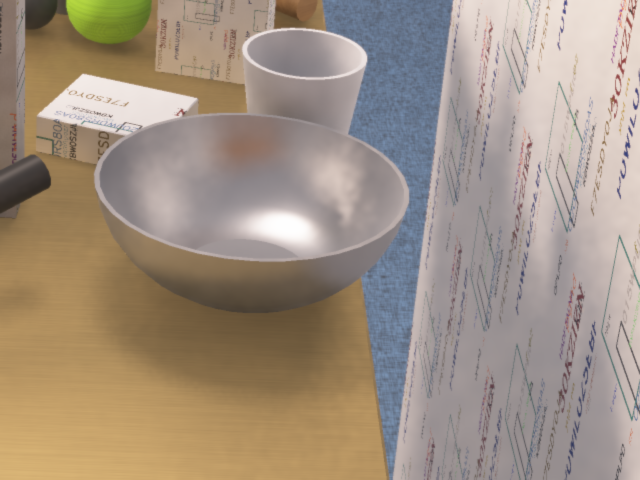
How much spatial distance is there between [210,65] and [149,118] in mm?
133

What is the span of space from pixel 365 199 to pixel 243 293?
141 millimetres

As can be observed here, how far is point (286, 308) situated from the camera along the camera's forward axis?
41.15 inches

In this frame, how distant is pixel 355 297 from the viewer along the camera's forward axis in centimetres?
109.6

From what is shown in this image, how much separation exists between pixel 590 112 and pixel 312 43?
0.20 meters

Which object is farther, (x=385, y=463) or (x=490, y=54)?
(x=490, y=54)

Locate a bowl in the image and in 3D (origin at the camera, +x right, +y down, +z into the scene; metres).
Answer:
(250, 208), at (-0.044, -0.020, 1.153)

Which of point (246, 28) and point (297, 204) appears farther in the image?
point (246, 28)

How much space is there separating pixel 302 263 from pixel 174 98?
28.4 cm

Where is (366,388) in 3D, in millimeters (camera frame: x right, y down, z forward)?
(26, 82, 1013)

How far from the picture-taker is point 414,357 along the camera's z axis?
188.3 centimetres

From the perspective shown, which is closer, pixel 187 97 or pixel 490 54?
pixel 187 97

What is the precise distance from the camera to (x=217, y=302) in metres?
1.03

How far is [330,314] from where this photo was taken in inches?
42.41

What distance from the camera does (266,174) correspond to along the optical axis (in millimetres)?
1159

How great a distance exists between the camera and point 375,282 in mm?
2581

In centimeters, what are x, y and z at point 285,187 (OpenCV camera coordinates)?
(-2.2, -3.3, 115.6)

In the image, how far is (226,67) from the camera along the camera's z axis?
1339 mm
